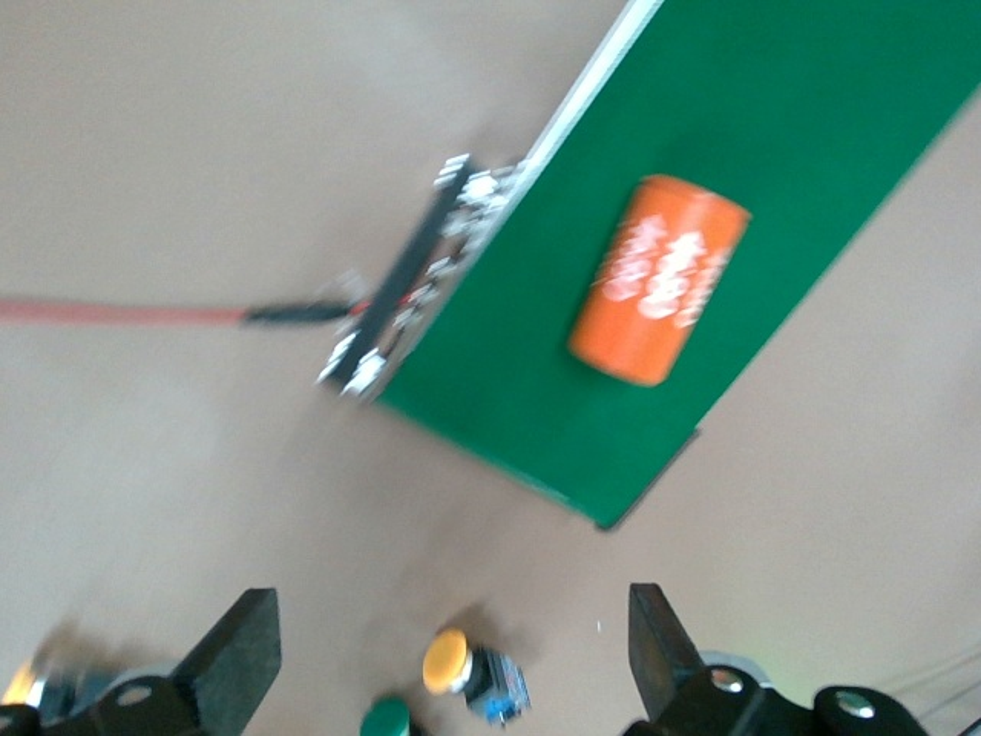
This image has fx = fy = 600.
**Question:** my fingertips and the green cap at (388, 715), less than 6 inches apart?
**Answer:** no

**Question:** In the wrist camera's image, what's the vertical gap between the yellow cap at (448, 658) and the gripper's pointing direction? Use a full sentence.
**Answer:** The TCP, moving up or down in the tool frame to center on the yellow cap at (448, 658), needs to go 5.9 inches down.

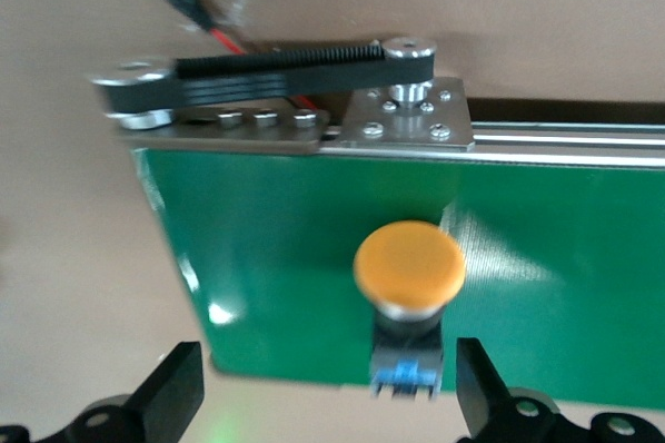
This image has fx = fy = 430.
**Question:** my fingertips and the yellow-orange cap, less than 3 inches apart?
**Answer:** yes

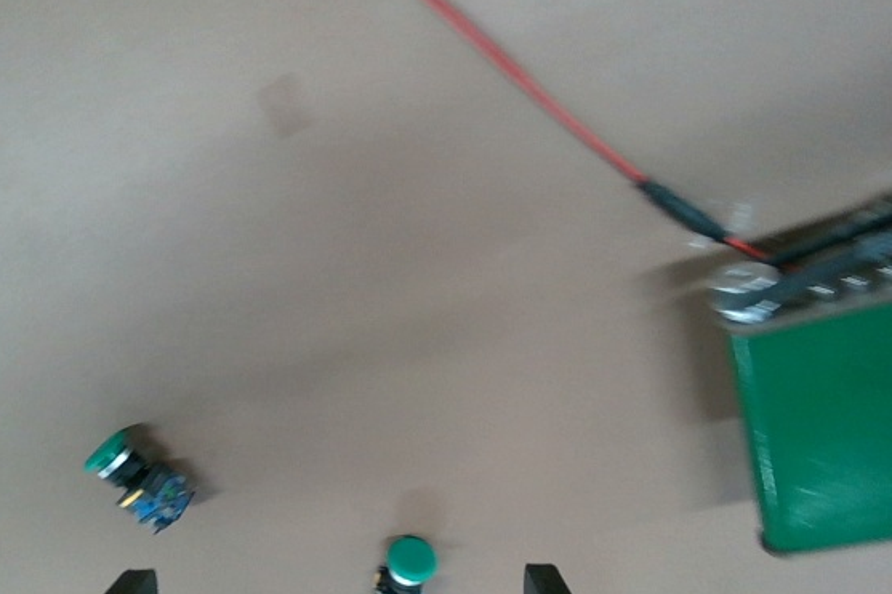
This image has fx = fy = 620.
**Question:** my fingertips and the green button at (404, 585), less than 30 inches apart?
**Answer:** yes

